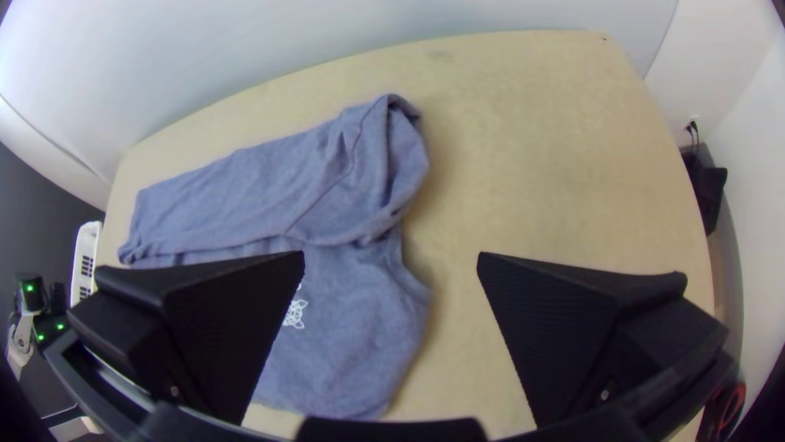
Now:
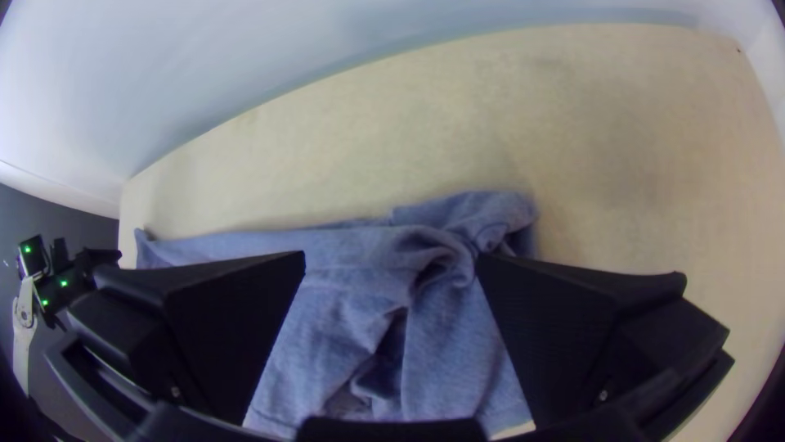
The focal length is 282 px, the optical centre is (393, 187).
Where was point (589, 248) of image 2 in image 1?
[452, 130]
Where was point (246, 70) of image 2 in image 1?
[265, 59]
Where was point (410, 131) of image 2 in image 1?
[360, 87]
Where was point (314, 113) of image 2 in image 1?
[308, 83]
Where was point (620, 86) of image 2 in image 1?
[480, 62]
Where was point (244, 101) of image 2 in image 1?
[256, 83]
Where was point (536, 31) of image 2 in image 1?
[436, 41]
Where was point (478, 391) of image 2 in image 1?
[386, 187]
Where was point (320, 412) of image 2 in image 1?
[286, 227]
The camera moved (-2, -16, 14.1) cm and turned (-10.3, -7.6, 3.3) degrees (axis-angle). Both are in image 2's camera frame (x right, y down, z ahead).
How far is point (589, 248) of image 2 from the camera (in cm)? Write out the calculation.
Same point in image 1: (452, 130)
Lens distortion: too large to triangulate
Depth by eye ≈ 14.0 cm
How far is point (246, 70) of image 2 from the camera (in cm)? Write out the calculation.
Same point in image 1: (265, 59)
Lens distortion: too large to triangulate
Depth by eye ≈ 27.4 cm
